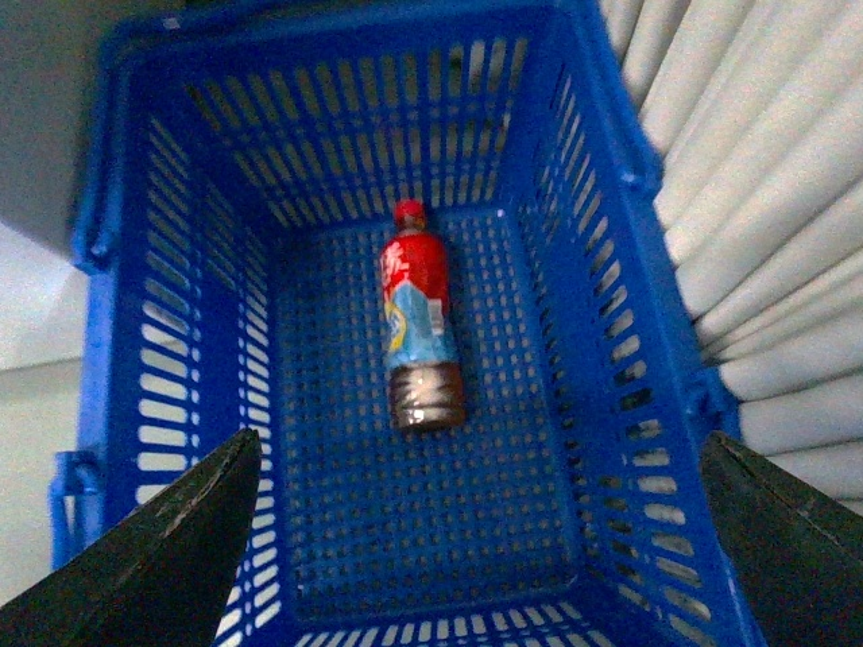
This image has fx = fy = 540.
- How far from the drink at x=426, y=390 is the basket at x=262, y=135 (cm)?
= 24.7
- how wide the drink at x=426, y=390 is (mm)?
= 56
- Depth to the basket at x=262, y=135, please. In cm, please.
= 42.4
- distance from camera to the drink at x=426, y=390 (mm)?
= 464
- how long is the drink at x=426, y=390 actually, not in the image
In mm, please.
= 227
